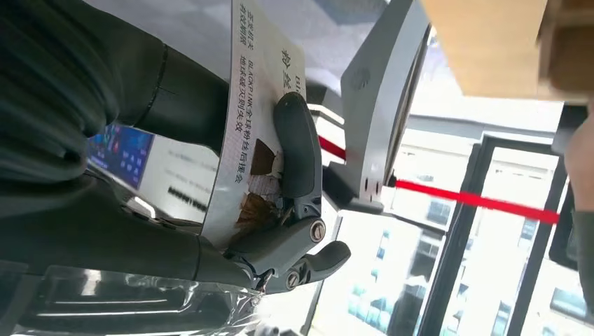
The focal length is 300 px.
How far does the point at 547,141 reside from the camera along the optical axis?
2.816m

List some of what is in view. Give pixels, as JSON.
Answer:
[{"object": "white card", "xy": [260, 105]}]

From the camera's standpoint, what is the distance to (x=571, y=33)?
0.124m

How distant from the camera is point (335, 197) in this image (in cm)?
112.9
